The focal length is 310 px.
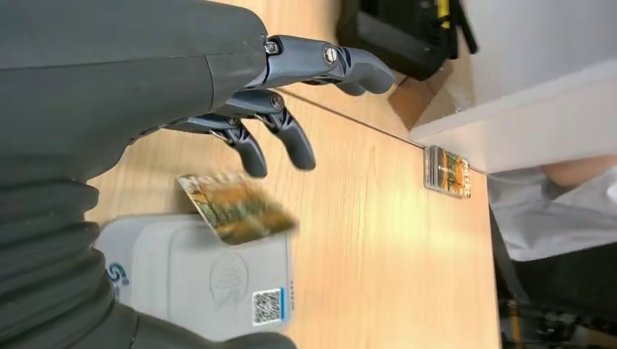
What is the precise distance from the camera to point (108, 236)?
172 mm

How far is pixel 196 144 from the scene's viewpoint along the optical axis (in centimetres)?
22.4

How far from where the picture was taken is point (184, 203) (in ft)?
0.688

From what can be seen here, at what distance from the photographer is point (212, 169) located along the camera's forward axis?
0.751ft
